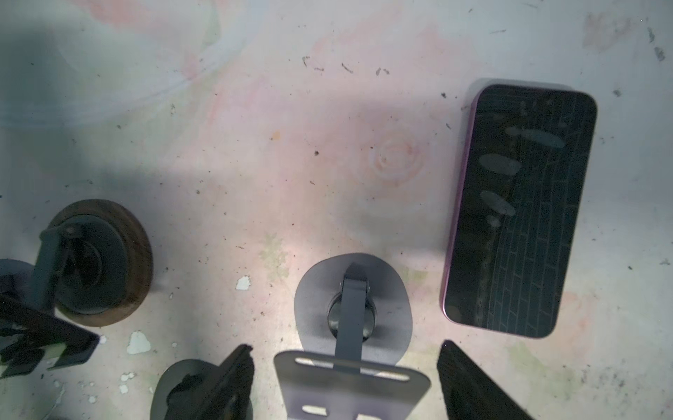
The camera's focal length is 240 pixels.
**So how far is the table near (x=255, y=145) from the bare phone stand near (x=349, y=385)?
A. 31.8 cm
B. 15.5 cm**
B

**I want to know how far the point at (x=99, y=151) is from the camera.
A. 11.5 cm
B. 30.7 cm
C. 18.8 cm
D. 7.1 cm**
C

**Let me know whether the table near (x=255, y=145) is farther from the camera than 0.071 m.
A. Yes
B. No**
A

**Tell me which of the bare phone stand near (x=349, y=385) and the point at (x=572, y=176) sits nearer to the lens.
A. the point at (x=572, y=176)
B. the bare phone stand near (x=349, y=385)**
B

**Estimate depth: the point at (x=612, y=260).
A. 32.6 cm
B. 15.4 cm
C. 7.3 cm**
B

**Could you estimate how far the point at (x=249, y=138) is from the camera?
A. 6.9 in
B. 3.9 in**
A

